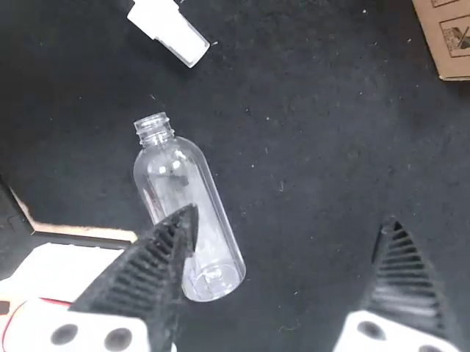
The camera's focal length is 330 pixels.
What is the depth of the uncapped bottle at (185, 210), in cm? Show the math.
True span ≈ 11.4 cm
Edges: (148, 117), (220, 297)
Span in pixels = sqrt((220 - 148)^2 + (297 - 117)^2) = 194 px
Depth = focal length * true span / span in pixels = 330 * 11.4 / 194 = 19.4 cm
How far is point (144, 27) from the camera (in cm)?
17.0
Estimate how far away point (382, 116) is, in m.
0.222
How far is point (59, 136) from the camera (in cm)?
19.2
